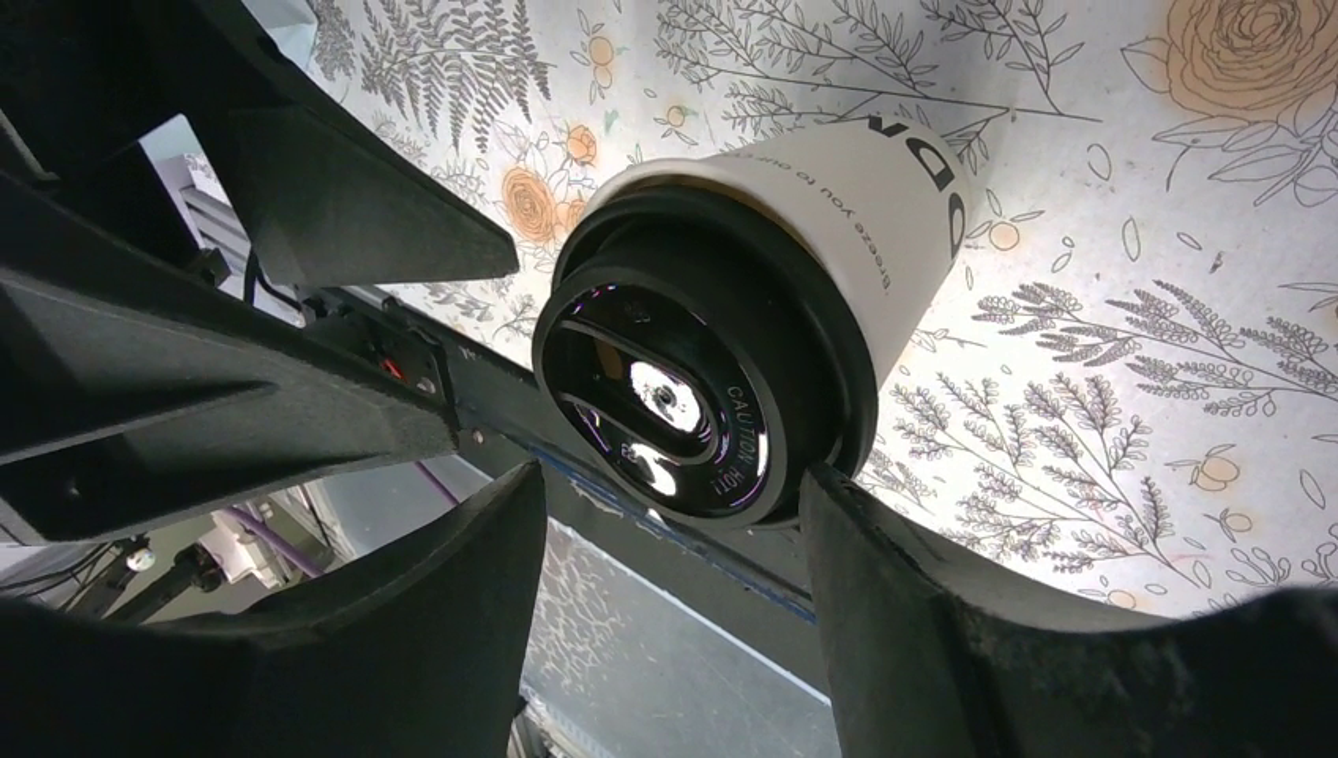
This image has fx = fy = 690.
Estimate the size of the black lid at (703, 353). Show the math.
Real span ≈ 7.5 cm
Opposite edges: (588, 216), (801, 471)
Span in pixels = √((801 − 588)² + (471 − 216)²) = 332 px
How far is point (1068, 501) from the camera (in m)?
0.250
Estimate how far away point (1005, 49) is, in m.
0.193
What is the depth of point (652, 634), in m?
0.506
